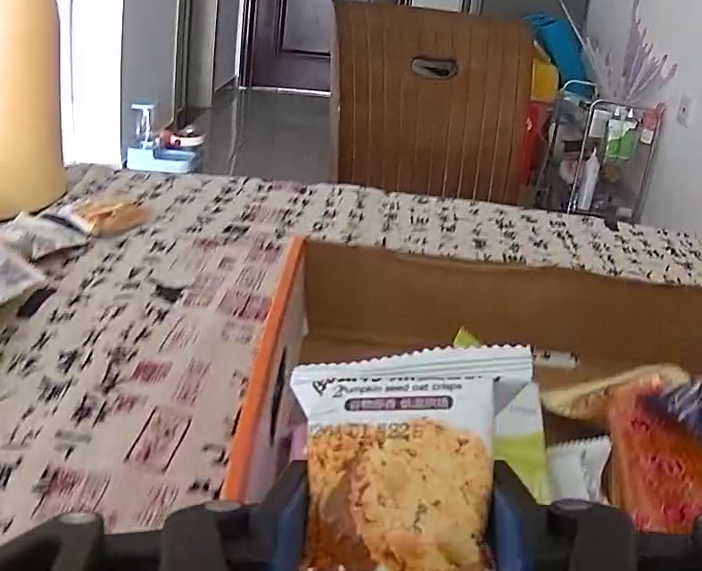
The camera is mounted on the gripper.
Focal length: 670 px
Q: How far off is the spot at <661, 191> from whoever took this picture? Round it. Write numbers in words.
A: One hundred ninety-four centimetres
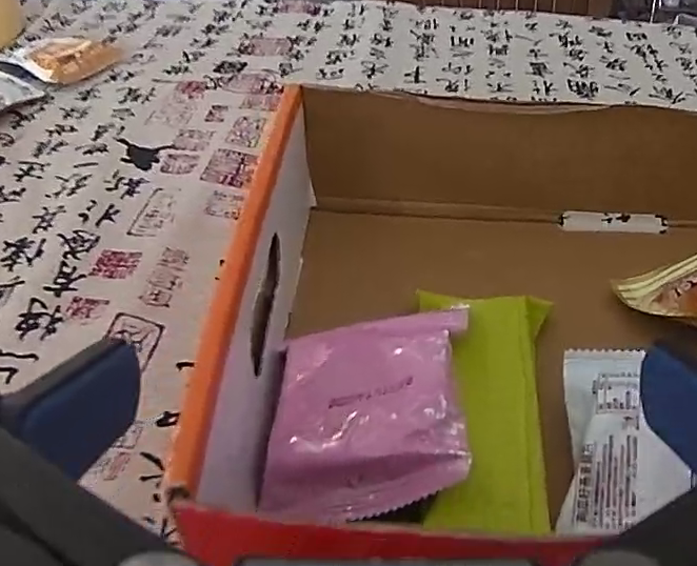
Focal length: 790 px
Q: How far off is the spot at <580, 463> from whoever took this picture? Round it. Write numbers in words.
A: Twenty-five centimetres
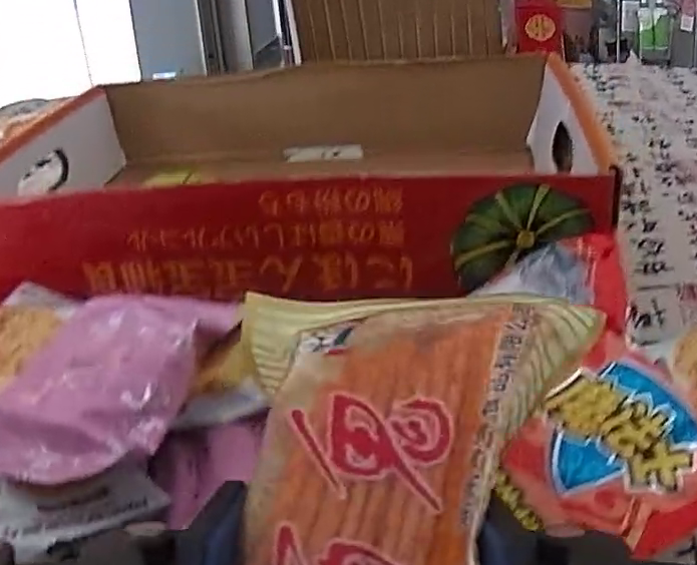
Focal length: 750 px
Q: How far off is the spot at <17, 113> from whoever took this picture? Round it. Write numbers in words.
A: Seventy-nine centimetres
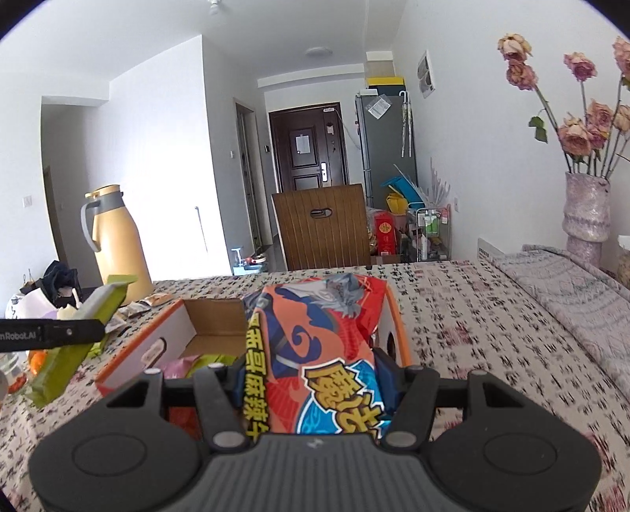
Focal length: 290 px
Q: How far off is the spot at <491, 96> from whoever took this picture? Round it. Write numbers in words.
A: Ninety-four centimetres
